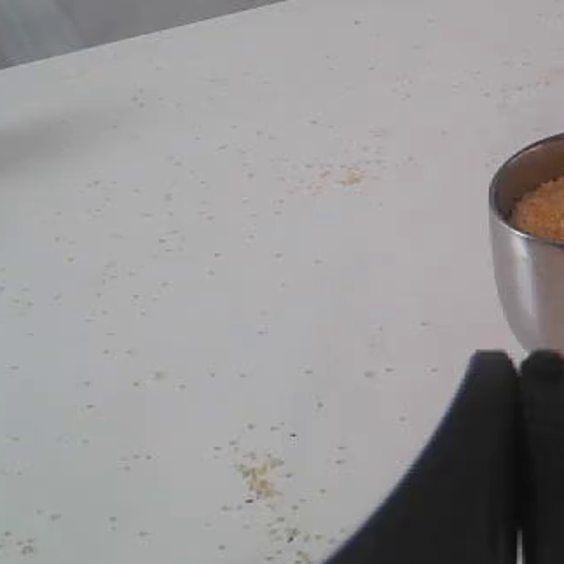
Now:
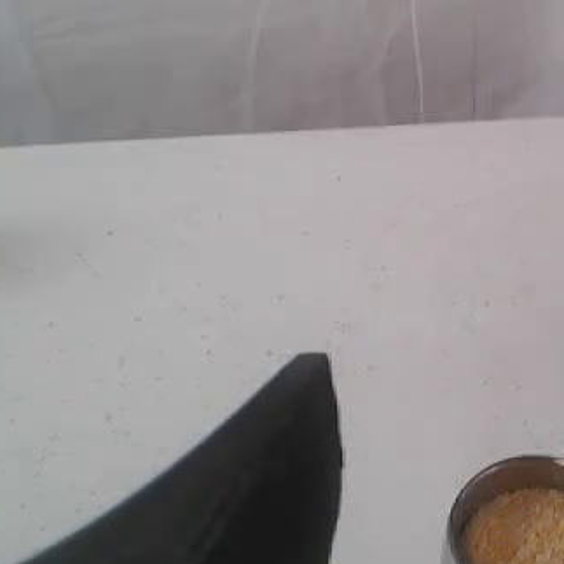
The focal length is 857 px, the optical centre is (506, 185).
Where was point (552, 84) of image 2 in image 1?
out of view
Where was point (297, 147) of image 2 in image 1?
[312, 8]
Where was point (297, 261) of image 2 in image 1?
[326, 91]
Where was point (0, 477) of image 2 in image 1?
[66, 301]
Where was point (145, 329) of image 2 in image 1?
[187, 168]
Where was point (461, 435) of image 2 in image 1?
hidden
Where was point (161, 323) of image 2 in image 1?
[201, 161]
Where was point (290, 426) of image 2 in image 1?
on the gripper
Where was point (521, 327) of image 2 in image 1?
[558, 99]
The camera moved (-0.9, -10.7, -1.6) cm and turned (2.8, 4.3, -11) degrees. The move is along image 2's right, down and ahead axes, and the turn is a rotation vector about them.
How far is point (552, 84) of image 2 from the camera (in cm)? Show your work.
Same point in image 1: out of view, so can't triangulate
Depth: about 80.3 cm
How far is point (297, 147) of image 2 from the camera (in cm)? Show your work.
Same point in image 1: (312, 8)
Lens distortion: small
Without the rotation = (312, 8) rotated by (-2.8, -4.3, 11) degrees = (280, 8)
Parallax in y = 8 - 147 = -139 px
Pixels from centre = 8 - 185 = -177 px
Depth = (focal length * move down - pixels from centre * move ahead) / parallax = (857 * (-10.7) - (-177) * (-1.6)) / (-139) = (-9169.9 - 283.2) / (-139) = -9453.1 / (-139) = 68.0 cm
